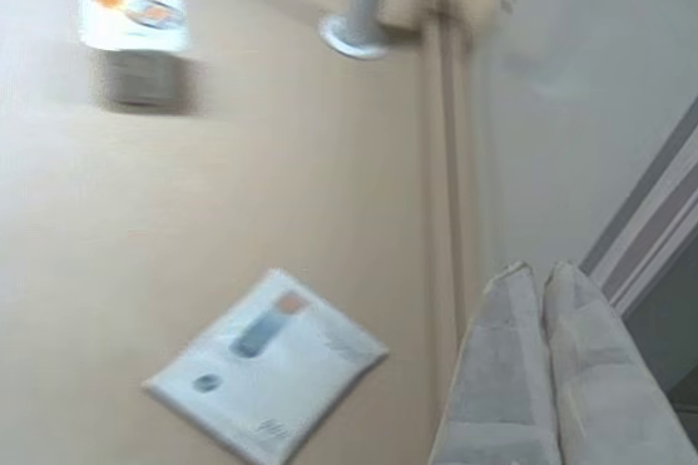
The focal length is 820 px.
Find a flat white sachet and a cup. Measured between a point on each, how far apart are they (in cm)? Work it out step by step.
Flat white sachet: pixel (265, 367), depth ≈ 54.5 cm
Cup: pixel (133, 45), depth ≈ 59.3 cm
Difference across the image ≈ 25.8 cm
Depth difference = 59.3 - 54.5 = 4.8 cm
Distance = √(difference across the image² + depth difference²) = √(25.8² + 4.8²) = 26.2 cm
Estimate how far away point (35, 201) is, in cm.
57.2
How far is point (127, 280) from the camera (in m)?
0.56
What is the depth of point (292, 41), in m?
0.73
